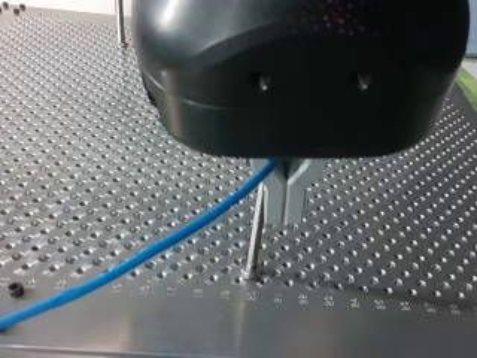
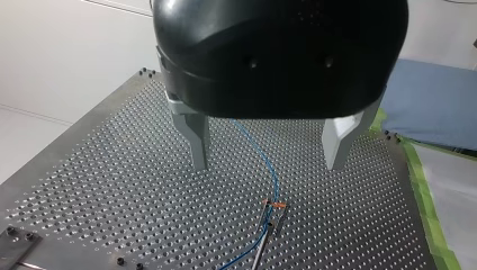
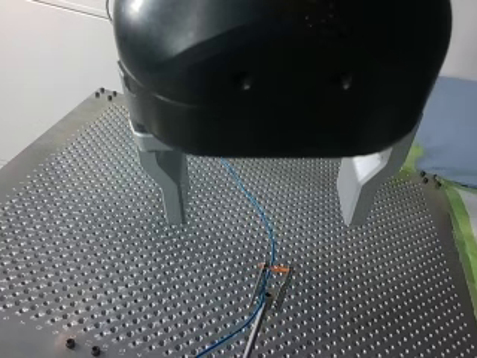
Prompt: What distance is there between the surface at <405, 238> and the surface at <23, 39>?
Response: Approx. 138.0 cm.

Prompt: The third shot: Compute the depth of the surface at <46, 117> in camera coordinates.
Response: Approx. 169.0 cm.

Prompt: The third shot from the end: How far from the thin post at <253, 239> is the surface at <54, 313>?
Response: Approx. 14.7 cm.

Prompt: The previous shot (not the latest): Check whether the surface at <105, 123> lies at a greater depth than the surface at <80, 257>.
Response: Yes.

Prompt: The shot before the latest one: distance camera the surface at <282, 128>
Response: Approx. 93.8 cm.

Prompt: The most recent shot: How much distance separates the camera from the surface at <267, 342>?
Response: Approx. 56.6 cm.

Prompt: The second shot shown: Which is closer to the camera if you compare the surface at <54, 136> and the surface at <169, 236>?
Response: The surface at <169, 236>.

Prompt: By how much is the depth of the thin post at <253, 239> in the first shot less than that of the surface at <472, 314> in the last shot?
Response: 35.3 cm.

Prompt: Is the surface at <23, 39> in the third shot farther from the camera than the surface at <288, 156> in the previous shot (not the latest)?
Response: Yes.

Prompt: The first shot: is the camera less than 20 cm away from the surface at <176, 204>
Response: No.

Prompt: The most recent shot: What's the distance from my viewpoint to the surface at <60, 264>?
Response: Approx. 60.2 cm.

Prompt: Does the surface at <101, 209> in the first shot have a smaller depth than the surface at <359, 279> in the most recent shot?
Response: Yes.

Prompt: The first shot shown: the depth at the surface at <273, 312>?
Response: Approx. 32.9 cm.

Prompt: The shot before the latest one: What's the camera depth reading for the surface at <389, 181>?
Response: Approx. 83.2 cm.

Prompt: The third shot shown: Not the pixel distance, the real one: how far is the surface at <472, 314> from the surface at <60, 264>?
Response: Approx. 60.6 cm.

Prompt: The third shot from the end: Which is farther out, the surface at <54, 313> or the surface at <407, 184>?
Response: The surface at <407, 184>.

